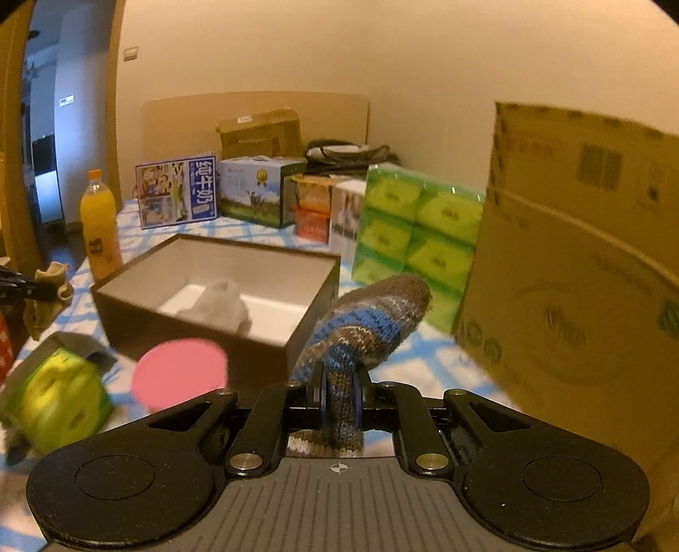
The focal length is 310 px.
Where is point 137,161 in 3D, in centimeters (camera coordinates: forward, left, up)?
(147.0, 117.7, 77.0)

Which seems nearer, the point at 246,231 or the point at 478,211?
the point at 478,211

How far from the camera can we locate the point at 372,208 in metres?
0.62

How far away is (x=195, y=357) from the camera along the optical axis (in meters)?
0.26

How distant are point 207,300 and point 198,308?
0.071 ft

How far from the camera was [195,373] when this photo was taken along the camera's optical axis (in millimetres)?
247

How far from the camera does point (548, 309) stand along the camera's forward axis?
32.6 cm

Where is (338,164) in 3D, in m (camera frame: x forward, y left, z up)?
(1.416, 0.001, 0.606)

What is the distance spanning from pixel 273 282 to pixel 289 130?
4.057ft

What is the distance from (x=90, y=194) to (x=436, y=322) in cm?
75.2

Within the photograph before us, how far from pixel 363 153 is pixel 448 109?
0.52 m

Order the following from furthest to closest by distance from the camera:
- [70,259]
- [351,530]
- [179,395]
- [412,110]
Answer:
[70,259], [412,110], [179,395], [351,530]

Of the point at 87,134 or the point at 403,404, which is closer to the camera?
the point at 403,404

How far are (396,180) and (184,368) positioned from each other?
1.582 feet

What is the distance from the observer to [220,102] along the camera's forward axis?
4.729ft

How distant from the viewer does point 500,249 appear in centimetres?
40.2

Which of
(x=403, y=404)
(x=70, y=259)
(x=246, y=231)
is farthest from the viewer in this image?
(x=70, y=259)

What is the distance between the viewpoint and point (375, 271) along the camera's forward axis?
0.65m

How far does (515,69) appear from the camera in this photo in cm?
75.3

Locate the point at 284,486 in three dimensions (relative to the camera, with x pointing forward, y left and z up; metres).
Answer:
(0.050, 0.010, -0.035)

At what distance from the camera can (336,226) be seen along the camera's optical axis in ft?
2.51

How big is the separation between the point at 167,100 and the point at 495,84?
161.4cm

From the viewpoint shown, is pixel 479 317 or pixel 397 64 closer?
pixel 479 317
